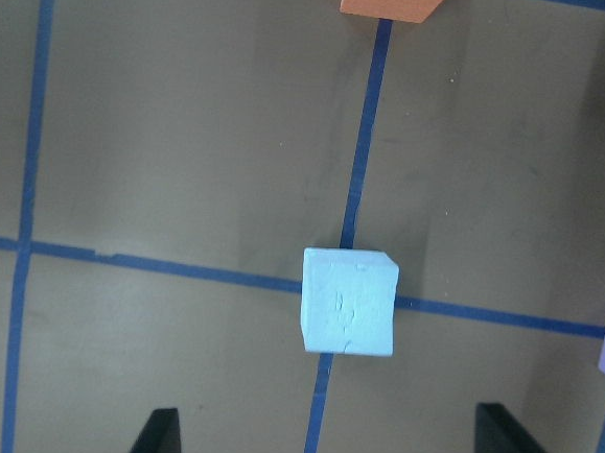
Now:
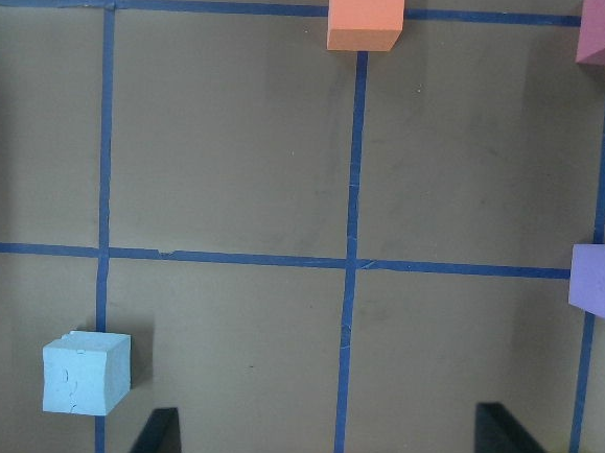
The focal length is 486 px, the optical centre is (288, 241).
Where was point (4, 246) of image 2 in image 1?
out of view
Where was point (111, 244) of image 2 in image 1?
[34, 237]
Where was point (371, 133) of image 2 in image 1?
[384, 129]
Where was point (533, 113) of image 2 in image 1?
[592, 127]
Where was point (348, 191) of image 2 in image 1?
[346, 201]
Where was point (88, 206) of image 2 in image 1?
[7, 184]
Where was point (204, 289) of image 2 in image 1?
[150, 306]
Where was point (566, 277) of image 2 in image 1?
[600, 336]
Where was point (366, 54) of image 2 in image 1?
[390, 24]
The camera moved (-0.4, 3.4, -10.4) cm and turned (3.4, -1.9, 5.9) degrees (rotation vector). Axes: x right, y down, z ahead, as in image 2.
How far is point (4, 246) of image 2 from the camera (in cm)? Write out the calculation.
Same point in image 1: out of view, so can't triangulate
Depth by eye ≈ 47.8 cm
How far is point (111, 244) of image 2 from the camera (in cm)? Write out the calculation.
Same point in image 1: (34, 237)
Lens distortion: small
With the camera's turn undone = (34, 237) rotated by (-3.4, 1.9, -5.9) degrees = (56, 291)
Parallax in x = 56 - 111 = -55 px
Pixels from centre = 56 - 288 = -232 px
Depth = (focal length × move right - pixels from centre × move ahead) / parallax = (486 × (-0.4) - (-232) × (-10.4)) / (-55) = (-194.4 - 2412.8) / (-55) = -2607.2 / (-55) = 47.4 cm
